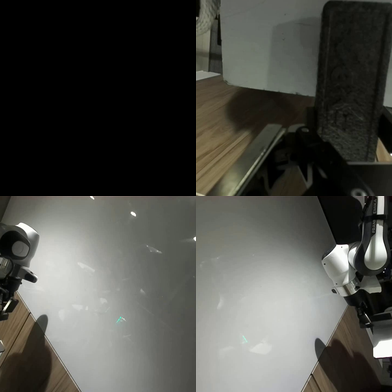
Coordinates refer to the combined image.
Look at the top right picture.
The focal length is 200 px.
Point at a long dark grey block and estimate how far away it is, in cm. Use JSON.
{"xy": [355, 60], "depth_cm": 14.2}
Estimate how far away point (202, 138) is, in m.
0.584
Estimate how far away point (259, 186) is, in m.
0.084
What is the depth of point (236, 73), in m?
0.220
